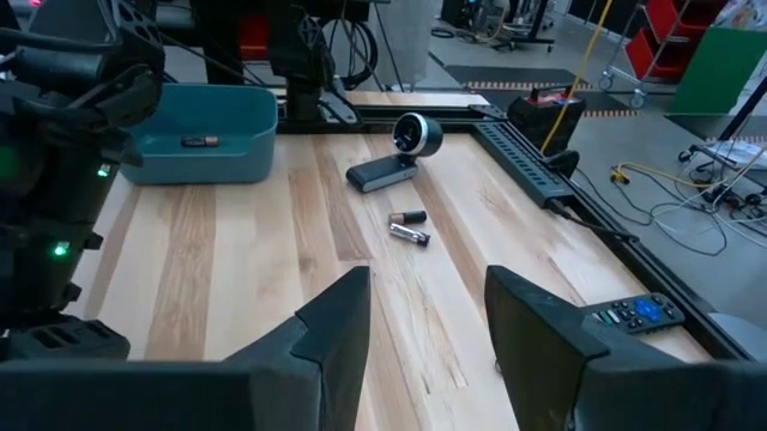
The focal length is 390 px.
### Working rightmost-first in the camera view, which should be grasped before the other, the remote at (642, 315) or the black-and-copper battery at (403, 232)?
the remote

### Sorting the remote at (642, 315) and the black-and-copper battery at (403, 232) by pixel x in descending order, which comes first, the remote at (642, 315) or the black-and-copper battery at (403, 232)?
the remote

